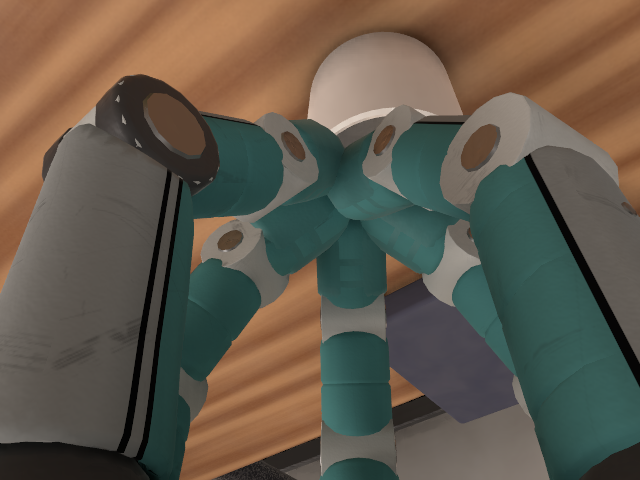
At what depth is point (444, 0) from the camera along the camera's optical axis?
0.305m

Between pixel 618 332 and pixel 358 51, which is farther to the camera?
pixel 358 51

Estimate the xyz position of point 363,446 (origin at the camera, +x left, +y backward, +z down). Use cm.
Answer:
(-1.0, -13.1, 4.9)

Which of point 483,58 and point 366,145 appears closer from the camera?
point 366,145

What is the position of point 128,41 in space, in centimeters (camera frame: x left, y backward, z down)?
(11.3, -32.5, -11.7)

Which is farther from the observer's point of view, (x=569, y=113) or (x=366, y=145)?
(x=569, y=113)

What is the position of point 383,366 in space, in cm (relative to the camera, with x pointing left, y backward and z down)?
(-1.6, -13.8, 3.2)

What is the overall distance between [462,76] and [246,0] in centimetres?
13.5

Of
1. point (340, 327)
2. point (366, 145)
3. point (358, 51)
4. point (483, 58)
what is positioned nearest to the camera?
point (366, 145)

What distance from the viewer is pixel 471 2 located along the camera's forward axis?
12.04 inches

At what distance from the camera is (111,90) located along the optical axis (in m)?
0.071

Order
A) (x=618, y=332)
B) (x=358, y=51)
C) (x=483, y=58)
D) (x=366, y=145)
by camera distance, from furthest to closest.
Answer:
1. (x=483, y=58)
2. (x=358, y=51)
3. (x=366, y=145)
4. (x=618, y=332)

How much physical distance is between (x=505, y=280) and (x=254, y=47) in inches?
11.61

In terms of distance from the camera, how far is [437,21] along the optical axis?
0.313 m

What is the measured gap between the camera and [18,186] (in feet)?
1.307

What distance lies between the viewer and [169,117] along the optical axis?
75 millimetres

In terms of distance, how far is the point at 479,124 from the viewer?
8.0cm

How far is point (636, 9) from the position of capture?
1.006 ft

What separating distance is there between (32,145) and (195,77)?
0.423 ft

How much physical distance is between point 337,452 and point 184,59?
0.270m

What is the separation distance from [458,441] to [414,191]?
1.911 m

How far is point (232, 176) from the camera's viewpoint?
0.285ft

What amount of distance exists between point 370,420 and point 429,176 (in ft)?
0.224
